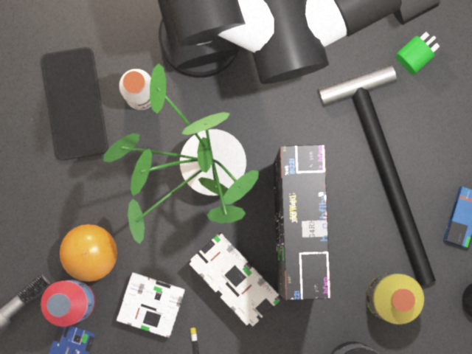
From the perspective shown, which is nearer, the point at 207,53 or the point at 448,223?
the point at 207,53

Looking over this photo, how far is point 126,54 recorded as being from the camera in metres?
1.884

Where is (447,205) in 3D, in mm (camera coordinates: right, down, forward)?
(303, 41, 1871)

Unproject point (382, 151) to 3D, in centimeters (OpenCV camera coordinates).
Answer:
(20.8, -3.6, 185.0)

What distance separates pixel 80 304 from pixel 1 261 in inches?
7.39

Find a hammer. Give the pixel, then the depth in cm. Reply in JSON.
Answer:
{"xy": [383, 158], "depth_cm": 185.0}

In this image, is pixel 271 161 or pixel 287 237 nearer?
pixel 287 237

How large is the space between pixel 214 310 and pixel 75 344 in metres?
0.204

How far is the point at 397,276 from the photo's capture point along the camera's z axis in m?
1.747

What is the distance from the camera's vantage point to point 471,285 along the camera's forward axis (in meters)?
1.828

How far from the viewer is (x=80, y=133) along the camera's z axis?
1869 millimetres

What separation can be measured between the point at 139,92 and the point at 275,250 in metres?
0.308

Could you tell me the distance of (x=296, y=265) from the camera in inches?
61.98

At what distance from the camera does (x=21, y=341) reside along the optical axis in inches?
73.17

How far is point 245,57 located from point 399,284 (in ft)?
1.330

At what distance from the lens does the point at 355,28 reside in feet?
5.352

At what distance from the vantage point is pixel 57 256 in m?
1.866
